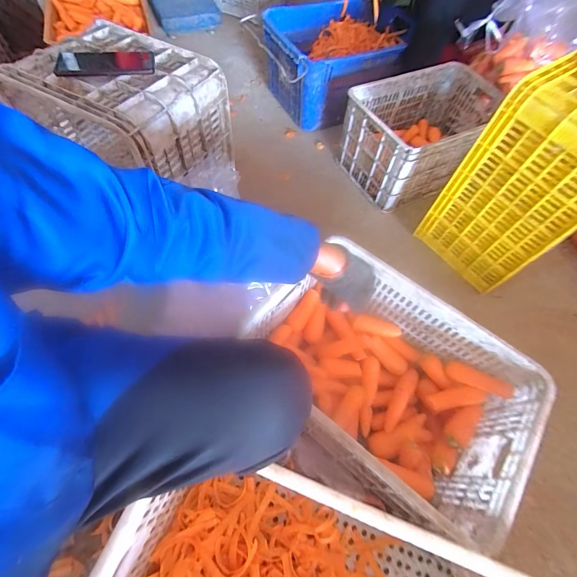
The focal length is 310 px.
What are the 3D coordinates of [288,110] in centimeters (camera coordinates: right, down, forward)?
(0.1, -77.0, 135.9)

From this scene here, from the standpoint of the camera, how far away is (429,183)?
1.148m

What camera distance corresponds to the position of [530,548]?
2.196ft

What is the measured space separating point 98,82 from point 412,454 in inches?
37.35

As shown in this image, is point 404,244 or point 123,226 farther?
point 404,244

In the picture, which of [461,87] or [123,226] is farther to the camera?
[461,87]

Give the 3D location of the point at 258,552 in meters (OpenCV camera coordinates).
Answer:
(-0.056, 0.499, 0.593)

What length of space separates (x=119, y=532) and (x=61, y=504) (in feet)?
0.737

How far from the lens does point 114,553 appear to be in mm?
387

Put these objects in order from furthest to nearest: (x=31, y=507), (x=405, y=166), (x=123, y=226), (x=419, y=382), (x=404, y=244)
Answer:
(x=404, y=244), (x=405, y=166), (x=419, y=382), (x=123, y=226), (x=31, y=507)

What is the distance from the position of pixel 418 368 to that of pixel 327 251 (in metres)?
0.491

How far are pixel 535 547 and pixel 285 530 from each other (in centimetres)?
54.3

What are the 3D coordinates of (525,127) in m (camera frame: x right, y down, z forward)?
(0.510, -0.347, 0.674)

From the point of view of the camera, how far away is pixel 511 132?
27.55 inches

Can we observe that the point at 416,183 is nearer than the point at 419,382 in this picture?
No

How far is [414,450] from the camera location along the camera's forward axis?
0.676 metres

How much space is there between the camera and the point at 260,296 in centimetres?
61.4

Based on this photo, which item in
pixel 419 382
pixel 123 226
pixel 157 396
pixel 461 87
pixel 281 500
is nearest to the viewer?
pixel 123 226

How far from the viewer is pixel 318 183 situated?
120.9 centimetres

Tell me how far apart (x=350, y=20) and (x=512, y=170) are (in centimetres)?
111.1

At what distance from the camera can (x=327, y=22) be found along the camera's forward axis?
1.352 meters

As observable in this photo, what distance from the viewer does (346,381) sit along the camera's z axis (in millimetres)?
759

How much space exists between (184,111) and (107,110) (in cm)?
13.3
